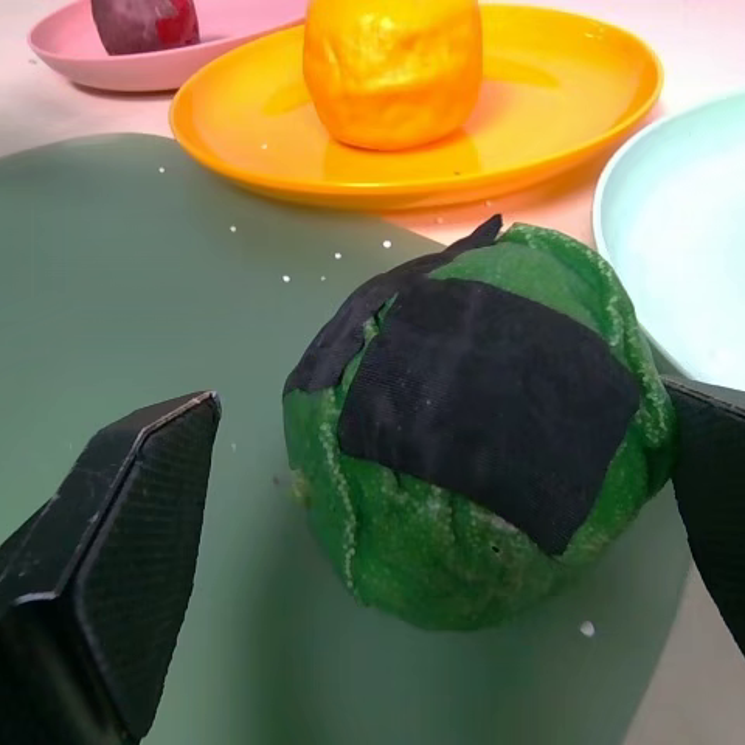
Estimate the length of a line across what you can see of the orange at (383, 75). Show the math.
True size ≈ 6.6 cm
Endpoints: (304, 75), (481, 75)
Size in the image = 481 - 304 = 177 px
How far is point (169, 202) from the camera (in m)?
0.229
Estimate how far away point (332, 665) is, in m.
0.103
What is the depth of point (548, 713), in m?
0.096
